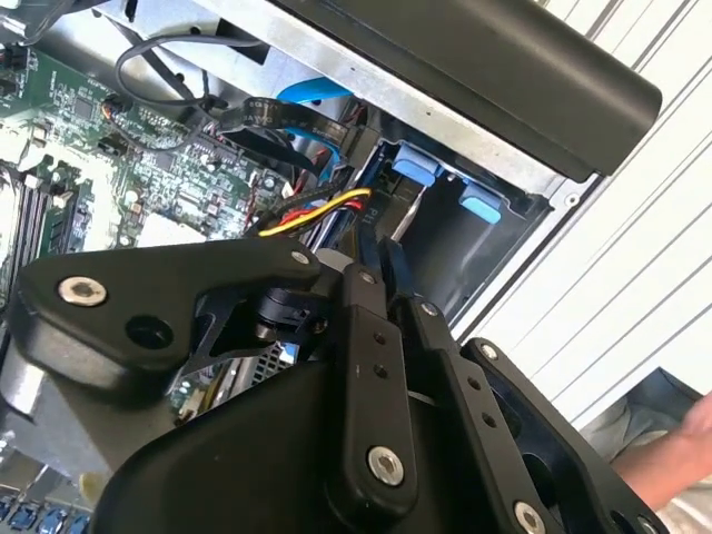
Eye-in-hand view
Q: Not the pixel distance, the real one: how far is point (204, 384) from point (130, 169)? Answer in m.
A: I'd say 0.203 m.
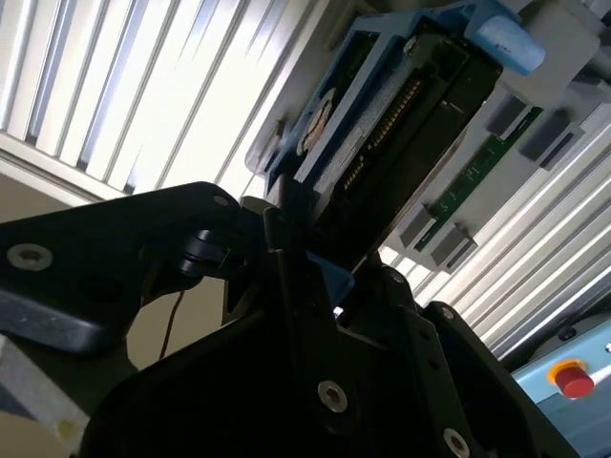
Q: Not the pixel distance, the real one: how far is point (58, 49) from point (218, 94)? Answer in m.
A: I'd say 0.115 m.
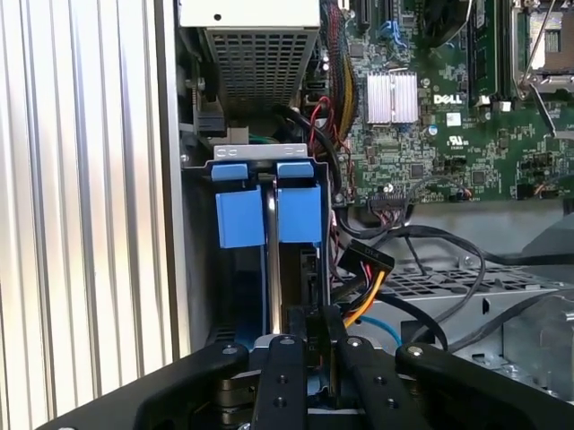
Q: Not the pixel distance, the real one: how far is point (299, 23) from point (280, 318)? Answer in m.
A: I'd say 0.140 m.
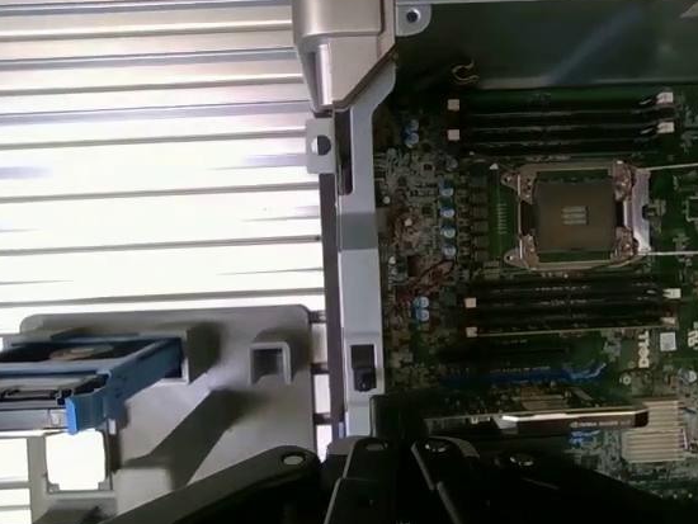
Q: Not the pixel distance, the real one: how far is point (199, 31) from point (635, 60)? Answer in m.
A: I'd say 0.302 m.
